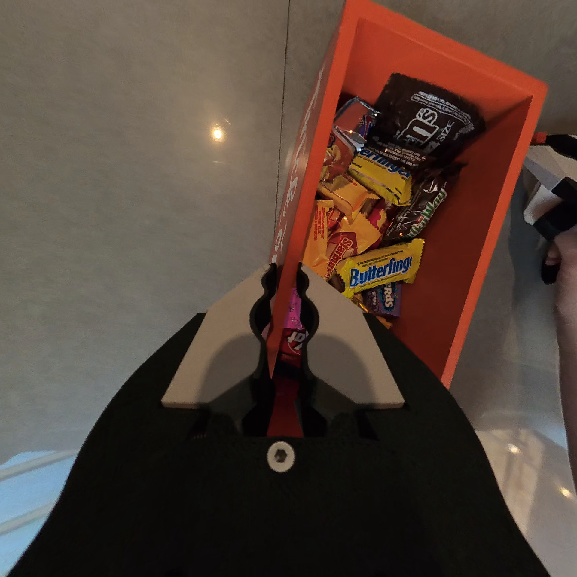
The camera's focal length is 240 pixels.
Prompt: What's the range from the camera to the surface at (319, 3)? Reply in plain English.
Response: That's 20.5 centimeters.

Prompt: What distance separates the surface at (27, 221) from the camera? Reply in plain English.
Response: About 19.7 centimeters from the camera.

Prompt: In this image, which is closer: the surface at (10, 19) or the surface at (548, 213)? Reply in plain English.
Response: The surface at (10, 19) is nearer the lens.

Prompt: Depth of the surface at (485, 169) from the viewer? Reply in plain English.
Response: Somewhere near 16.4 centimeters.

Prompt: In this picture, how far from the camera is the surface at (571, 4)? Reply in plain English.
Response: Close to 23.7 centimeters.

